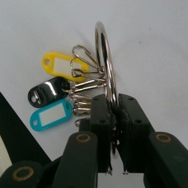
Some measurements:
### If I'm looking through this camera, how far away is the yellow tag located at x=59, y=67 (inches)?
6.9

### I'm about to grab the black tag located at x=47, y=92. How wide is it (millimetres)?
22

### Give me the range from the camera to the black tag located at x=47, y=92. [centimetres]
17.6

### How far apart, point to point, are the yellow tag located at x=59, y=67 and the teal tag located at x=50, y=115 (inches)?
1.9

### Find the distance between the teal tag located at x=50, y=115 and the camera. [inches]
7.0

